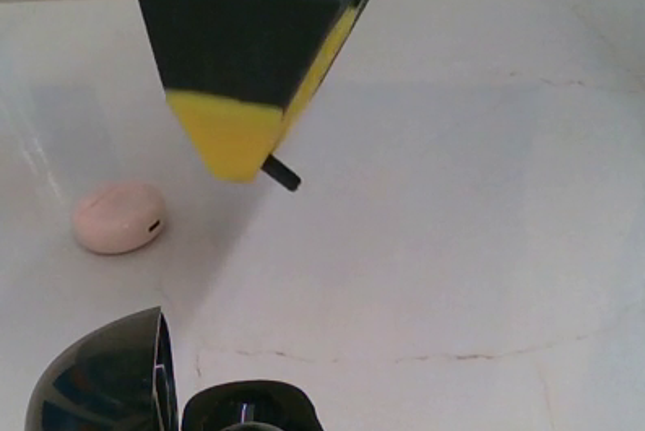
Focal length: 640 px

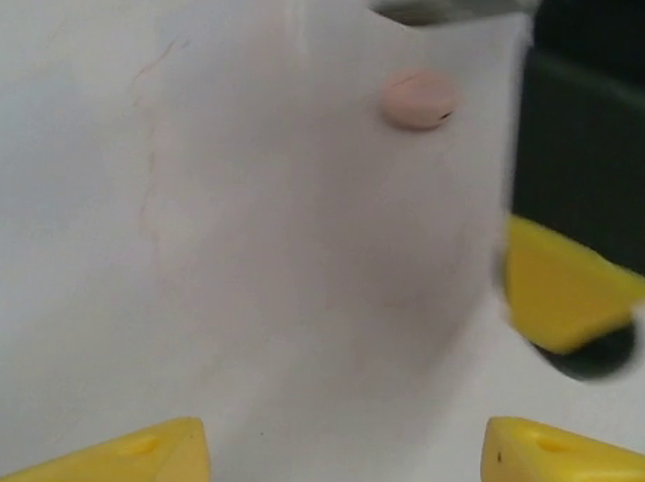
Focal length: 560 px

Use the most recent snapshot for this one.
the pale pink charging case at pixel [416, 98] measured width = 4.9cm
